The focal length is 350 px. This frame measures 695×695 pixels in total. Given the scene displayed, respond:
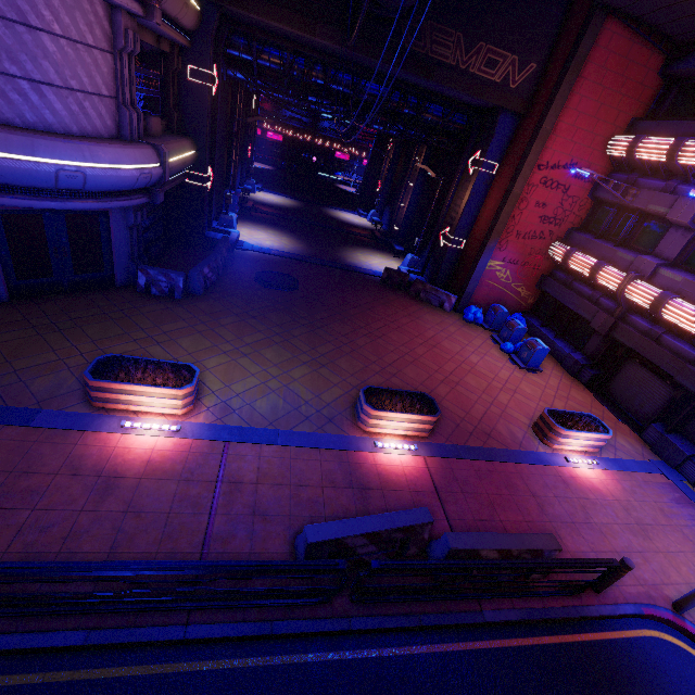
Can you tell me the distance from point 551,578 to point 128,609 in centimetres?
776

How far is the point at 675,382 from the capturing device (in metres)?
12.3

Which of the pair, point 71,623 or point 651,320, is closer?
point 71,623

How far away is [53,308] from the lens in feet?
34.0

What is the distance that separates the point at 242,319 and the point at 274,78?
13884mm

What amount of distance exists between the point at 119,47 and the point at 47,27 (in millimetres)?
1797

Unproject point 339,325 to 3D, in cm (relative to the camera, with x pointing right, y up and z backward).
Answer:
(-33, 91, -1416)

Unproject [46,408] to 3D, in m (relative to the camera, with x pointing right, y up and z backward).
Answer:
(-6.49, -1.32, -7.48)

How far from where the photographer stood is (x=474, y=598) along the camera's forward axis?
642 cm

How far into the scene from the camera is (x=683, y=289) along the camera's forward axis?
12.2m

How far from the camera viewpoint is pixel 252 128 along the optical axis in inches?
1241

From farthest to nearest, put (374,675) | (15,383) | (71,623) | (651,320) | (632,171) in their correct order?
1. (632,171)
2. (651,320)
3. (15,383)
4. (374,675)
5. (71,623)

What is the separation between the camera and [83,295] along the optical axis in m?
11.3

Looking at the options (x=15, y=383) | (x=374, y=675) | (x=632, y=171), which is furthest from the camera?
(x=632, y=171)

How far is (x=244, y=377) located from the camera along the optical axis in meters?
9.99

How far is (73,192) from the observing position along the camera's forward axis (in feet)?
30.0

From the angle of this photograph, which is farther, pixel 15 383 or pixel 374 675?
pixel 15 383

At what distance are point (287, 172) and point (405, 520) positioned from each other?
5131cm

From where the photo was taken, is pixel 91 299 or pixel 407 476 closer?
pixel 407 476

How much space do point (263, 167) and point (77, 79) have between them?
4103 cm

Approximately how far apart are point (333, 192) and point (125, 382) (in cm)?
4122

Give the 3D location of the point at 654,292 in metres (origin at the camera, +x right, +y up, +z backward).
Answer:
(11.10, 1.98, -12.58)

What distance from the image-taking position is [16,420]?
706cm
